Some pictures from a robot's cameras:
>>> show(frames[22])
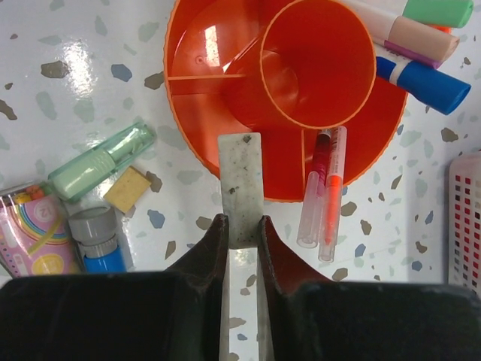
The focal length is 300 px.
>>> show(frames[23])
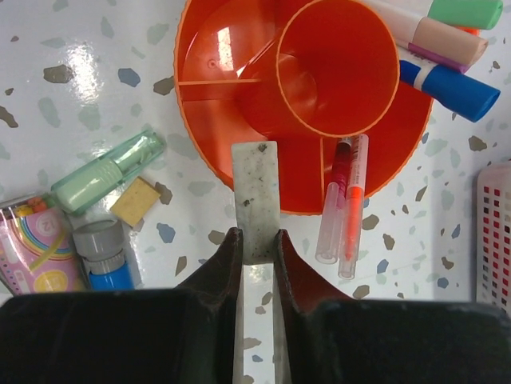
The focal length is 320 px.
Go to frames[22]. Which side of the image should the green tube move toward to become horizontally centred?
left

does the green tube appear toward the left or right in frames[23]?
right

